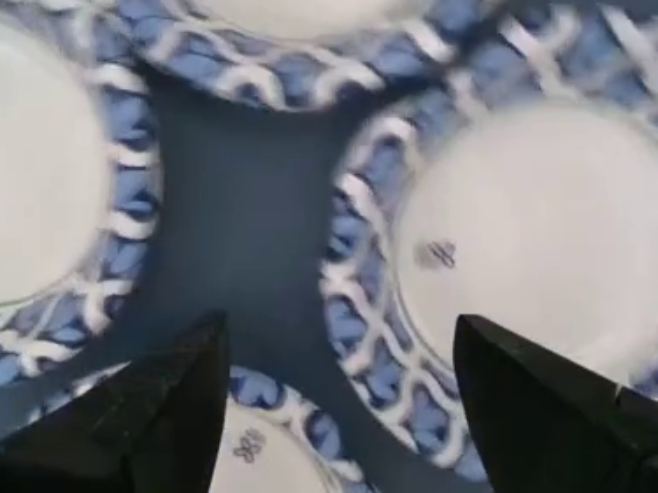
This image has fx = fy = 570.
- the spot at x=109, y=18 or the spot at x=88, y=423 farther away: the spot at x=109, y=18
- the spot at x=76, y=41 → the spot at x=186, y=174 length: 0.064 metres
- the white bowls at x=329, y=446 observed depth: 0.205 metres
